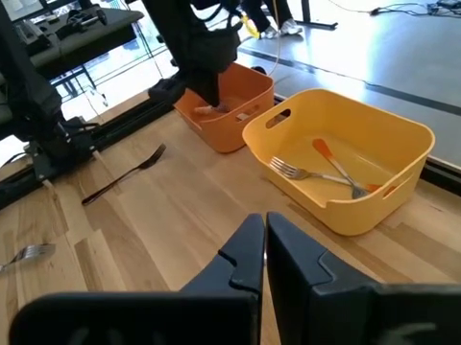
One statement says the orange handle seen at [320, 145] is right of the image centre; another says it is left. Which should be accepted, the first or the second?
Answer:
the first
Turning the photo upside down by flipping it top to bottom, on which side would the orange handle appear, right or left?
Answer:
right
